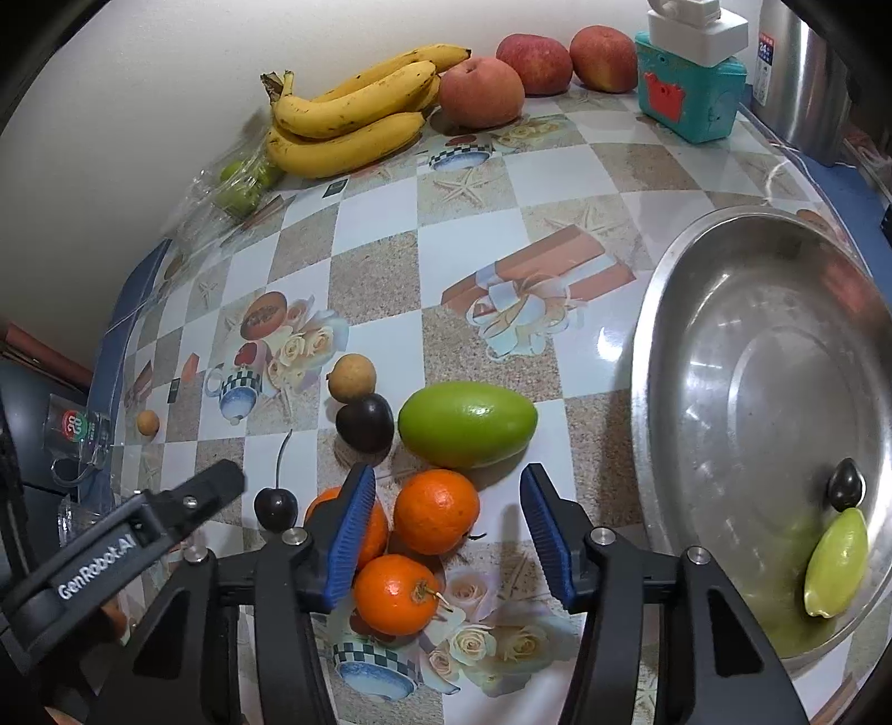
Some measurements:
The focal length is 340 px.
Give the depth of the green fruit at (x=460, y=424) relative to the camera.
Approx. 5.1 in.

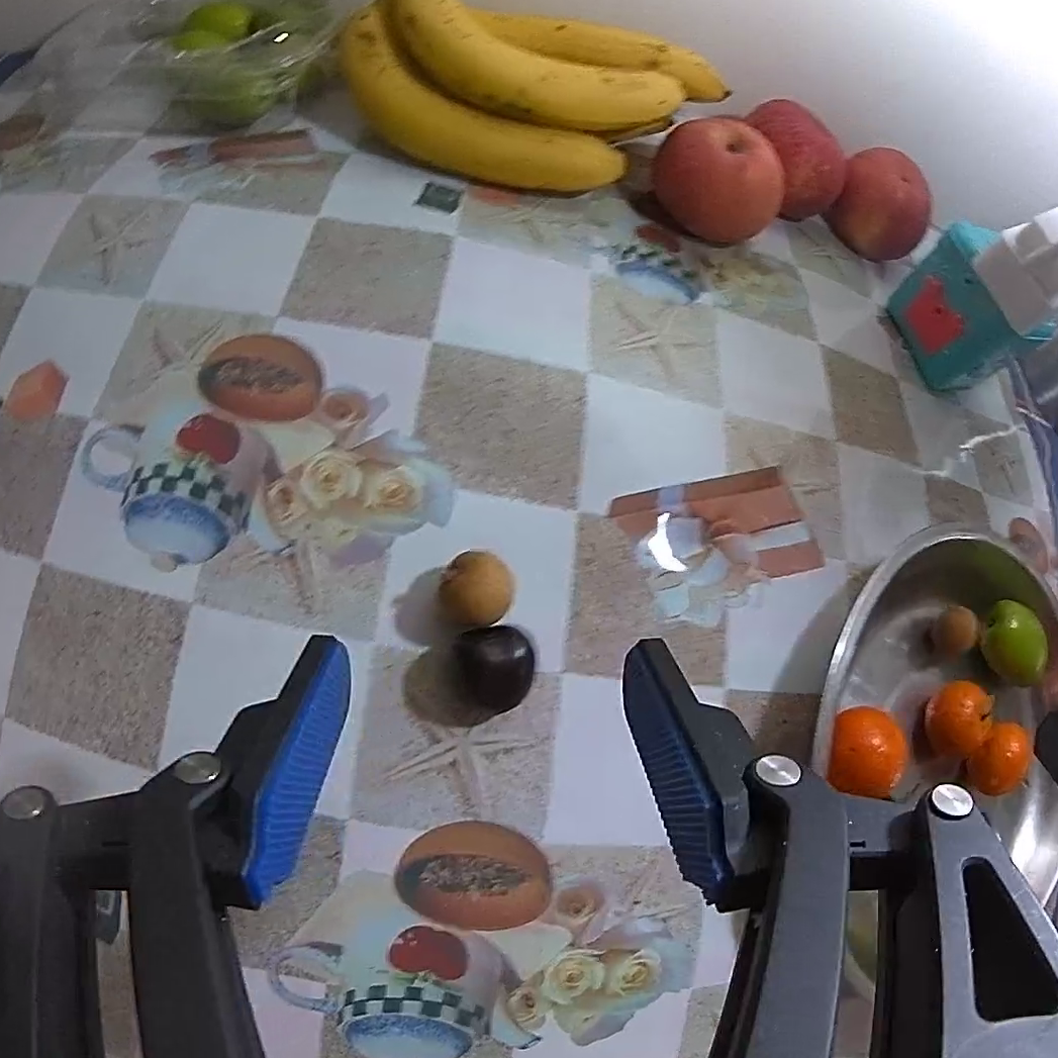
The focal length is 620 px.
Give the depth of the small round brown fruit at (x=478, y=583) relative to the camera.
Approx. 7.8 in.

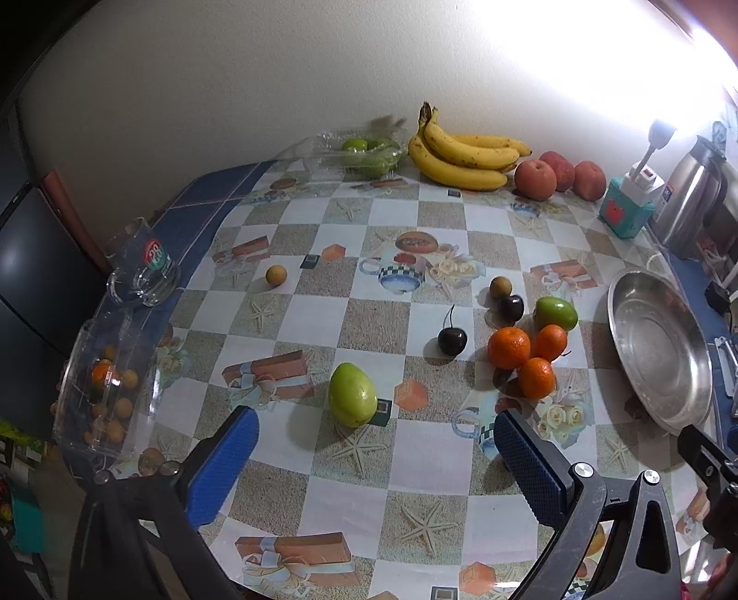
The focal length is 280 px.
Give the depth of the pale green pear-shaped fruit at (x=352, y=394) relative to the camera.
Approx. 8.5 in.

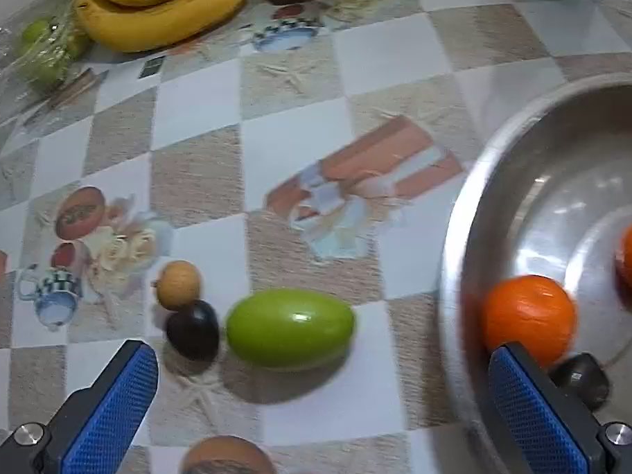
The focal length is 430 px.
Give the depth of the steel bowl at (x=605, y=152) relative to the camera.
Approx. 7.4 in.

